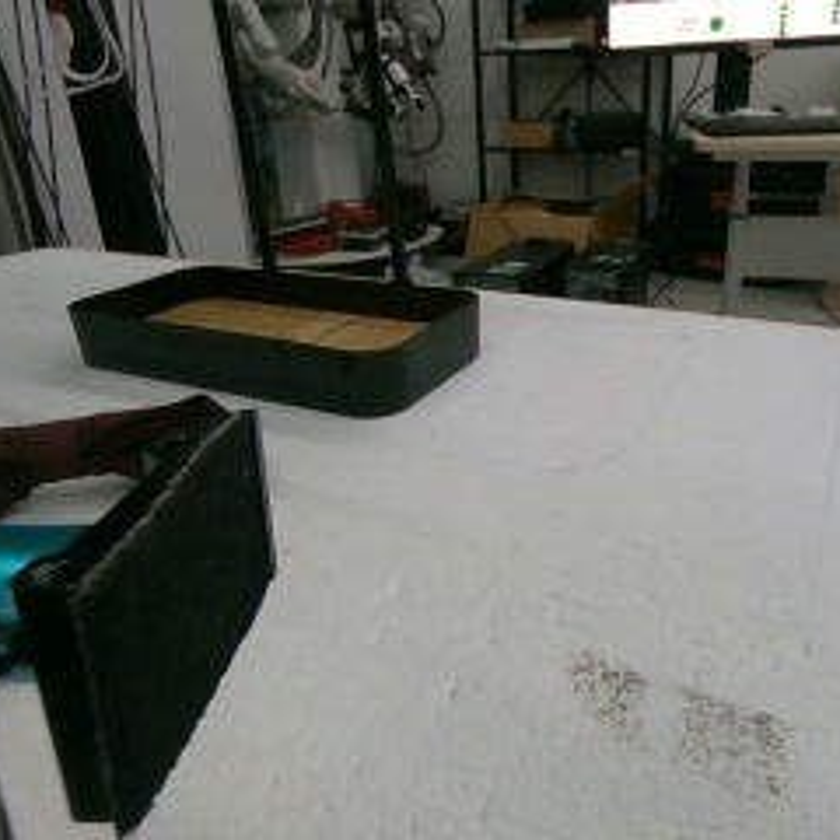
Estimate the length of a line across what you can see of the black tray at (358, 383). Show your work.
Physical size ≈ 20.0 cm
Edge pixels: (70, 313), (470, 360)
Size in pixels = √((470 - 70)² + (360 - 313)²) = 403 px
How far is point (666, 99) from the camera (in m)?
2.986
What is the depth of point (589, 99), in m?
3.215
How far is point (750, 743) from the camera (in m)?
0.165
